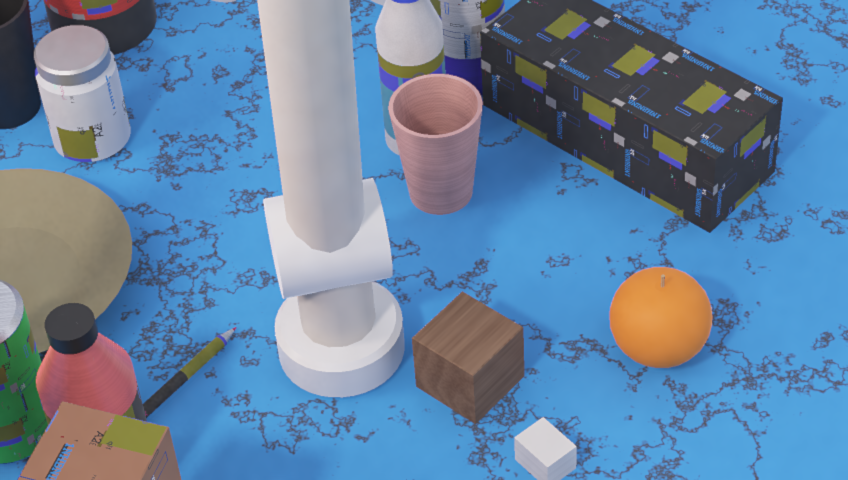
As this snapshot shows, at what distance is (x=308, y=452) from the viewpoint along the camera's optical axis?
1298 millimetres

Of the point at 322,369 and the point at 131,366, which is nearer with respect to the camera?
the point at 131,366

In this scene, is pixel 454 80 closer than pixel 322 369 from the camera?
No

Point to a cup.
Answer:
(443, 156)

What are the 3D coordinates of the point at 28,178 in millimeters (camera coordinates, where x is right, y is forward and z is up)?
(-297, 1460, 46)

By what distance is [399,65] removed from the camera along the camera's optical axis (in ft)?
4.65

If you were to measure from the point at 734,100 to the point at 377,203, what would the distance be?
1.000ft

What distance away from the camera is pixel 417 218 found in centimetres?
144.1

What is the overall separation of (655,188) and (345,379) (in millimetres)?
285

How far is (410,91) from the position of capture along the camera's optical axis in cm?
141.6

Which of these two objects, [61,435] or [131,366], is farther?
[131,366]

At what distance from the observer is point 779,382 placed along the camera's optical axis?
131.8 cm

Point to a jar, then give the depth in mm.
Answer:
[81, 93], 1442 mm

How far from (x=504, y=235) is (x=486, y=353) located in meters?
0.17

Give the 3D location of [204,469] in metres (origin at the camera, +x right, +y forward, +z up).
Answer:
(-0.146, 1.293, -0.153)

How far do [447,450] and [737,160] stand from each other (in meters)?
0.30

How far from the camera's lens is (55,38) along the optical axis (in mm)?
1456

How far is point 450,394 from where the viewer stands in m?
1.30

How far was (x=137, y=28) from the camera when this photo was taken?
5.190 ft
